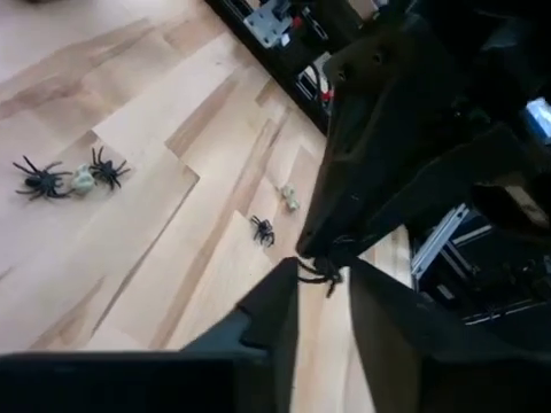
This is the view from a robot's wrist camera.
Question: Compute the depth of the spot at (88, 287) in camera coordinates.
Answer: 8.9 in.

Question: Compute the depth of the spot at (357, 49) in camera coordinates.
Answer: 5.0 in.

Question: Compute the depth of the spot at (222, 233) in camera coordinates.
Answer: 12.9 in.

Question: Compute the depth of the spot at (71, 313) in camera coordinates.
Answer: 8.3 in.

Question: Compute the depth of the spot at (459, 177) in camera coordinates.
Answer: 5.0 in.

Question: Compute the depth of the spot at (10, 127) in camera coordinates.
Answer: 9.4 in.

